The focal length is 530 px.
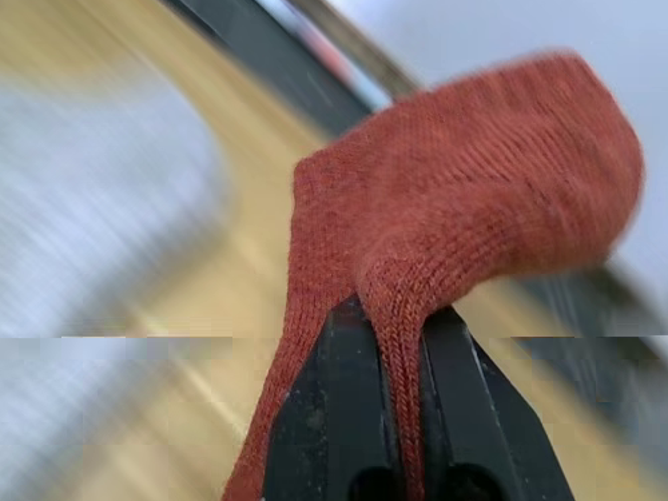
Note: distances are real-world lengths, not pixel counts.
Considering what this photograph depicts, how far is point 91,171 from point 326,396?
0.185 metres

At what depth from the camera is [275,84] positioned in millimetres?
276

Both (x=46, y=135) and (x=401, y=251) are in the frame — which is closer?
(x=401, y=251)

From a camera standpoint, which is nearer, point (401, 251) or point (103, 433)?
point (401, 251)

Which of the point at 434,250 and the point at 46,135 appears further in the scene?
the point at 46,135

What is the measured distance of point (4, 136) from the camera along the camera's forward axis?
21.1cm

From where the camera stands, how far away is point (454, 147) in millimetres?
96

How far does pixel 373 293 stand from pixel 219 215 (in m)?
0.161

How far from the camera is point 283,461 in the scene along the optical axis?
6.0 centimetres

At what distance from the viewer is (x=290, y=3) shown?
1.009 feet

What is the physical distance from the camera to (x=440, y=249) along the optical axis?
0.077 m

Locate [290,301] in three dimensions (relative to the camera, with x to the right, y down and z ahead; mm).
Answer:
(-10, 12, 123)

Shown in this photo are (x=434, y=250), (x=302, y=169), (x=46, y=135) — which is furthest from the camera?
(x=46, y=135)

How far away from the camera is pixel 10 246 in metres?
0.188

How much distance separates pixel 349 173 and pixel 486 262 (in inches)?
2.09

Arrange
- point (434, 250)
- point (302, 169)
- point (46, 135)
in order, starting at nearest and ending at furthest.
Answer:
1. point (434, 250)
2. point (302, 169)
3. point (46, 135)

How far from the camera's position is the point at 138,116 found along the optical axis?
0.236 meters

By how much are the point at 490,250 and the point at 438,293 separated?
0.044 feet

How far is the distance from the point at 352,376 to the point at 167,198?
0.171 meters

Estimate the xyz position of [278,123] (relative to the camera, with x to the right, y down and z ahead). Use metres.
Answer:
(-0.028, -0.064, 0.263)

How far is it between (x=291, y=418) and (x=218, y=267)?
0.512 feet

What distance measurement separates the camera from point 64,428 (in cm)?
17.0

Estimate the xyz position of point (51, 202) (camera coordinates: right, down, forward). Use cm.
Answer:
(-10.9, -1.9, 20.1)
